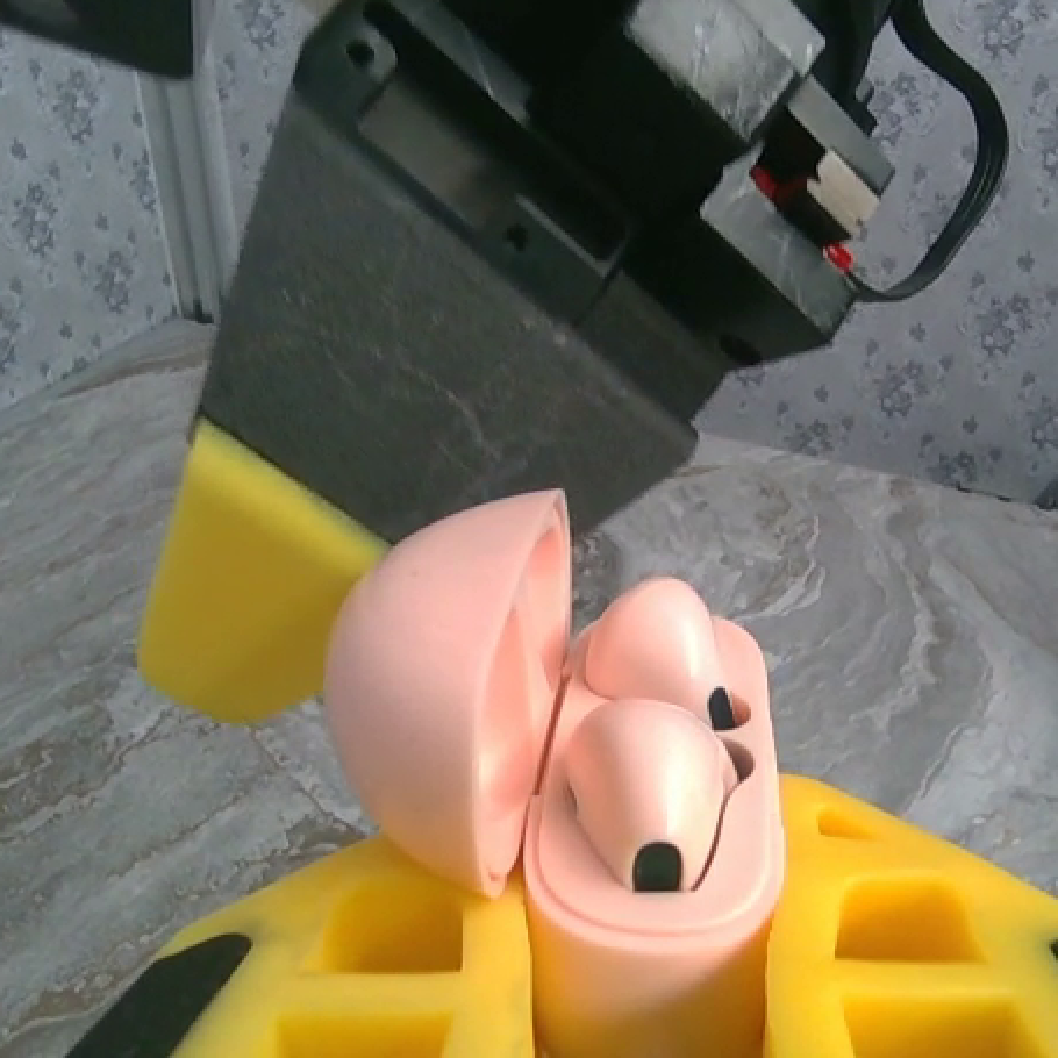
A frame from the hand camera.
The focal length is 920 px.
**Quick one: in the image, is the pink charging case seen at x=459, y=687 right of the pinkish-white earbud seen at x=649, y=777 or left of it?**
left

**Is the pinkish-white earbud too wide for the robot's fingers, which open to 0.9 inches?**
no

